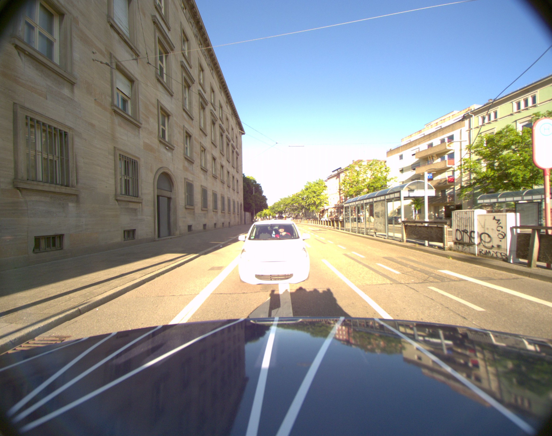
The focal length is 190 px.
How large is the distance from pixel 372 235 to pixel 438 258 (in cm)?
782

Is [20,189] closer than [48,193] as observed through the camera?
Yes

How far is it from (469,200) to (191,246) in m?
31.4

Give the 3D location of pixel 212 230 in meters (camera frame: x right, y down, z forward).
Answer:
(-7.23, 1.15, 21.71)

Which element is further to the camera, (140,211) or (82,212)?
(140,211)

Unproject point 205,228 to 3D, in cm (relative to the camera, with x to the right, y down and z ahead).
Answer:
(-736, 89, 1995)

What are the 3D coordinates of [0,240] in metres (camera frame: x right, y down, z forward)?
(-7.42, 0.55, 5.21)

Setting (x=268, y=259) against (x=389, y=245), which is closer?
(x=268, y=259)

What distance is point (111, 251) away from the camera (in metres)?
8.61

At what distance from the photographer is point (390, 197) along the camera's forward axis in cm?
1042

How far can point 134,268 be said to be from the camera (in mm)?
6382

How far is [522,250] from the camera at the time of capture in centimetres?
498

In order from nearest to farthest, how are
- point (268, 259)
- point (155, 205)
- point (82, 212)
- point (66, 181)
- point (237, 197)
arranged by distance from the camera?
point (268, 259) → point (66, 181) → point (82, 212) → point (155, 205) → point (237, 197)

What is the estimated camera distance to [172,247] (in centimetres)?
1041

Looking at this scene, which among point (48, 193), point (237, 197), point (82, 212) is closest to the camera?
point (48, 193)

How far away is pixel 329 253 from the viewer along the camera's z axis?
858 cm

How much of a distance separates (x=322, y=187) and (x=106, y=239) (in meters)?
61.0

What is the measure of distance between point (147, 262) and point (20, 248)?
316 centimetres

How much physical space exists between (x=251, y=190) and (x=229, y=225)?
30.1m

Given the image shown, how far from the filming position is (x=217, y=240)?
14.1 m

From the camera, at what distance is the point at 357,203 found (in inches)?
580

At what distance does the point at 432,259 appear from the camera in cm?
691

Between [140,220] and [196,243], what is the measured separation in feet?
10.5
